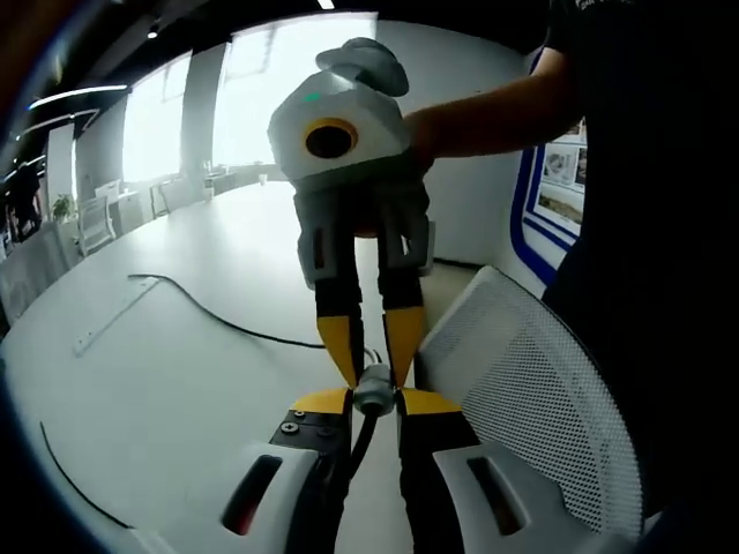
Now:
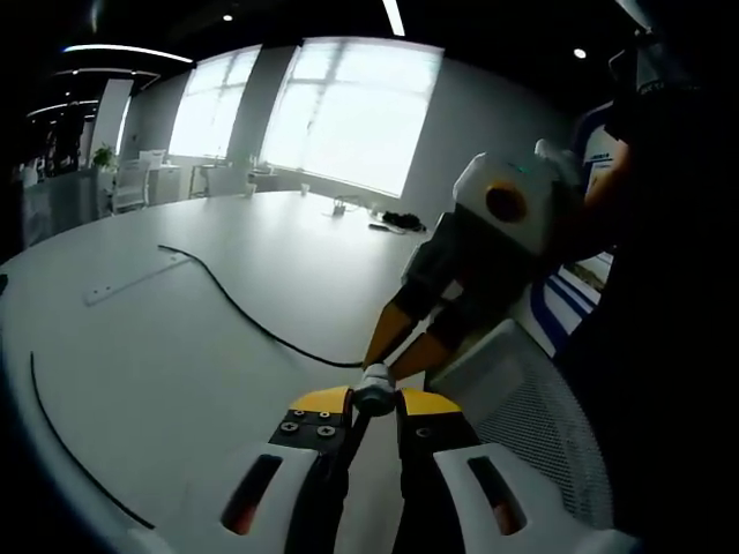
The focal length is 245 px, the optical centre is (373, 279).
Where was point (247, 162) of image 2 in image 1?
[201, 168]
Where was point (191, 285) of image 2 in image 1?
[166, 306]
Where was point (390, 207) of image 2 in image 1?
hidden
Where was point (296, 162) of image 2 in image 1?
[249, 156]
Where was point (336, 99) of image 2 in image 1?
[277, 85]
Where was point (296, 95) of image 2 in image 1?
[235, 90]
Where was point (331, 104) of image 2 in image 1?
[273, 90]
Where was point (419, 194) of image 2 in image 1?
hidden
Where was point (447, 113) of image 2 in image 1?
hidden
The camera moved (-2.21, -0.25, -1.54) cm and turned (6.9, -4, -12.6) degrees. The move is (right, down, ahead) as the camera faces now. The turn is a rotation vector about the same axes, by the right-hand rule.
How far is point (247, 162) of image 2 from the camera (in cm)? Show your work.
Match in image 1: (201, 168)
Lens distortion: too large to triangulate
Depth by eye: about 268.6 cm
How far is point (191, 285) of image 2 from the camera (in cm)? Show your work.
Match in image 1: (166, 306)
Lens distortion: too large to triangulate
Depth by eye: about 38.9 cm
